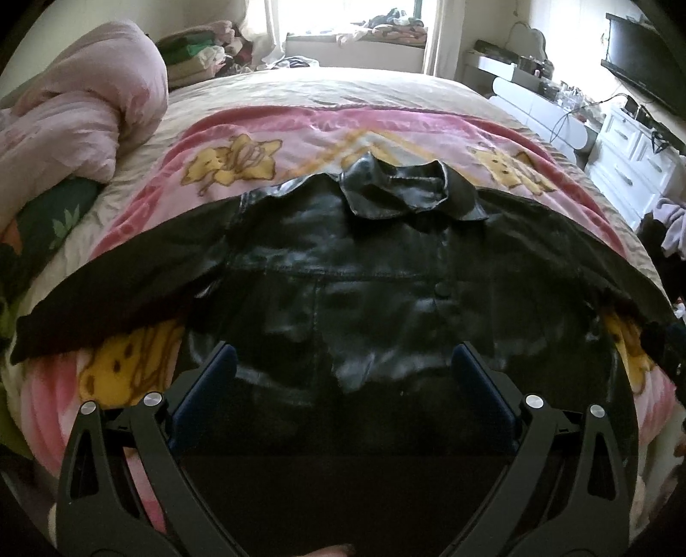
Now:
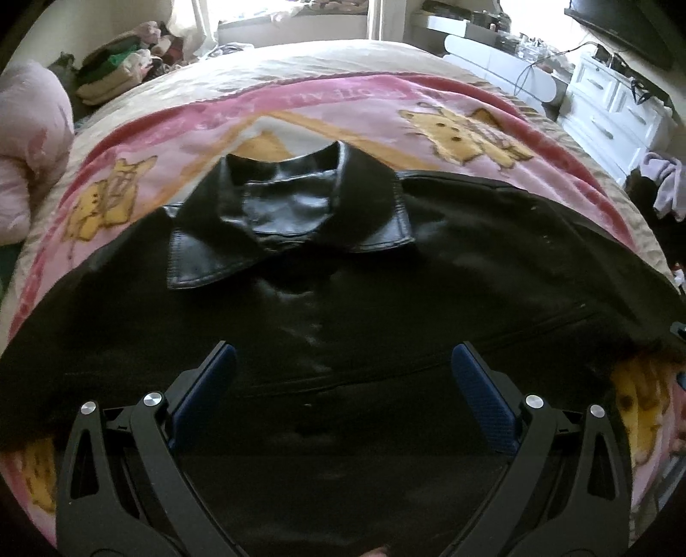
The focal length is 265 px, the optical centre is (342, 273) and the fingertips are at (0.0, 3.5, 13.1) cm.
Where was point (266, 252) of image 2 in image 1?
[410, 210]
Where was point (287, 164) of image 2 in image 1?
[403, 168]
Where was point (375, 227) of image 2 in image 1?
[466, 210]
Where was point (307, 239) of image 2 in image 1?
[433, 208]
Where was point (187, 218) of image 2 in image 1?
[353, 183]
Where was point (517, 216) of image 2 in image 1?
[540, 219]
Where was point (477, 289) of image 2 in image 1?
[518, 248]
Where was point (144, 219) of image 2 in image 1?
[308, 177]
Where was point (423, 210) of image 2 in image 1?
[489, 207]
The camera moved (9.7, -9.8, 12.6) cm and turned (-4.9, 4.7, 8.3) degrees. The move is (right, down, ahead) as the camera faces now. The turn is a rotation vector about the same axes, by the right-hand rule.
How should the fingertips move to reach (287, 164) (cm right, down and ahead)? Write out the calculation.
In image 1: (403, 168)
Lens distortion: too large to triangulate
Estimated depth ≈ 26.1 cm
Right of the camera ≈ -5.8 cm
Down from the camera ≈ -11.7 cm
Offset = (right, down, depth) - fingertips = (-5.8, -11.7, 26.1) - (0.0, 3.5, 13.1) = (-5.8, -15.2, 13.0) cm
Between the fingers? no
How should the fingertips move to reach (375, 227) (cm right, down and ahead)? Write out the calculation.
In image 1: (466, 210)
Lens distortion: too large to triangulate
Estimated depth ≈ 19.1 cm
Right of the camera = (x - centre x) × depth / focal length = (375 - 342) × 19.1 / 265 = 2.4 cm
Down from the camera = (y - centre y) × depth / focal length = (227 - 273) × 19.1 / 265 = -3.3 cm
Offset = (right, down, depth) - fingertips = (2.4, -3.3, 19.1) - (0.0, 3.5, 13.1) = (2.4, -6.8, 6.0) cm
Between the fingers? no
